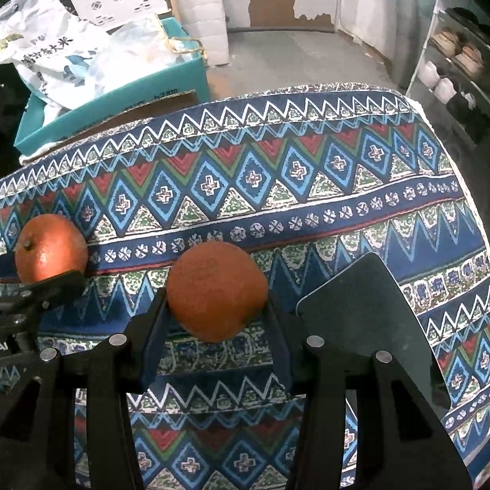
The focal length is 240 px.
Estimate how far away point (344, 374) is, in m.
0.055
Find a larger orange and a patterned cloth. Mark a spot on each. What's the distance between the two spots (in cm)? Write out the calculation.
Larger orange: pixel (216, 286), depth ≈ 8.9 cm
Patterned cloth: pixel (315, 177), depth ≈ 17.4 cm
Offset in the image plane ≈ 10.2 cm
Depth offset = 17.4 - 8.9 = 8.5 cm
Total distance = √(offset in the image plane² + depth offset²) = √(10.2² + 8.5²) = 13.3 cm
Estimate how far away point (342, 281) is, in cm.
14.2
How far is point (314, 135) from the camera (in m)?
0.178
